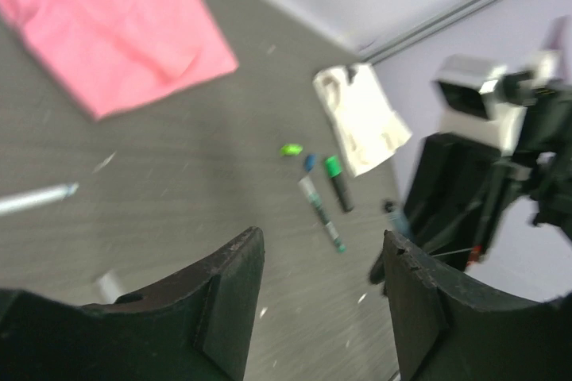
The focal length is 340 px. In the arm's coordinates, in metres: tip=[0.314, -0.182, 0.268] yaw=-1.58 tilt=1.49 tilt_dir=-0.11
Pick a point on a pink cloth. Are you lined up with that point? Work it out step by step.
Pink cloth: at (125, 51)
Going straight down, the gripper lands at: (89, 313)
Error right in the image ≈ -0.063 m, after correcting for the viewing angle (in raw pixels, the point is right of the landing spot)
Error up in the image ≈ 0.245 m
Image right, in the arm's axes = (cos(yaw), sin(yaw)) = (cos(-1.58), sin(-1.58)) = (-0.009, -1.000)
Image up, in the arm's axes = (-sin(yaw), cos(yaw)) = (1.000, -0.009)
Move = error right * image right + error up * image up = -0.063 * (-0.009, -1.000) + 0.245 * (1.000, -0.009) = (0.246, 0.061) m
Goal = tip + move = (0.314, -0.182) + (0.246, 0.061) = (0.560, -0.121) m
Distance to move = sqrt(0.246^2 + 0.061^2) = 0.253 m
Lined up (within 0.02 m)? 0.253 >= 0.02, so no
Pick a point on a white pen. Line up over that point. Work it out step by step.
White pen: at (11, 204)
Going straight down, the gripper lands at: (89, 313)
Error right in the image ≈ -0.080 m
Error up in the image ≈ 0.062 m
Image right, in the arm's axes = (cos(yaw), sin(yaw)) = (cos(-1.58), sin(-1.58)) = (-0.009, -1.000)
Image up, in the arm's axes = (-sin(yaw), cos(yaw)) = (1.000, -0.009)
Move = error right * image right + error up * image up = -0.080 * (-0.009, -1.000) + 0.062 * (1.000, -0.009) = (0.063, 0.079) m
Goal = tip + move = (0.314, -0.182) + (0.063, 0.079) = (0.377, -0.103) m
Distance to move = sqrt(0.063^2 + 0.079^2) = 0.101 m
Lined up before moving (within 0.02 m)? 0.101 >= 0.02, so no
